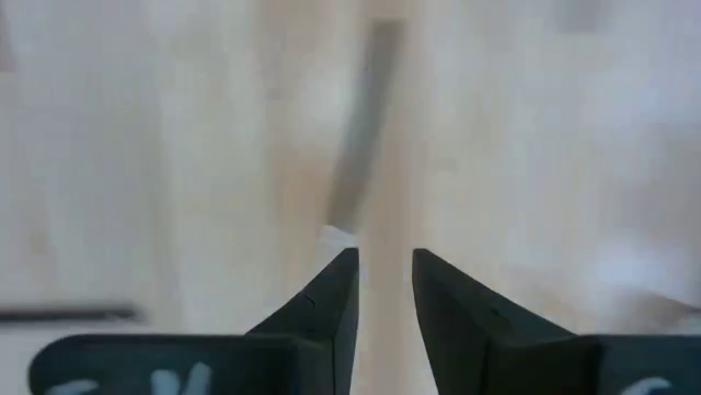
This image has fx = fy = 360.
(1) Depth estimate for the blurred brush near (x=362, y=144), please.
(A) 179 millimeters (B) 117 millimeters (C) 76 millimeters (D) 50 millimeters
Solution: (A) 179 millimeters
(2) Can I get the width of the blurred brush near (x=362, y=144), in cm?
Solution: 1.6 centimeters
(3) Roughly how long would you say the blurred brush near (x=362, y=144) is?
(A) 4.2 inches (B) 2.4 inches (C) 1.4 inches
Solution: (A) 4.2 inches
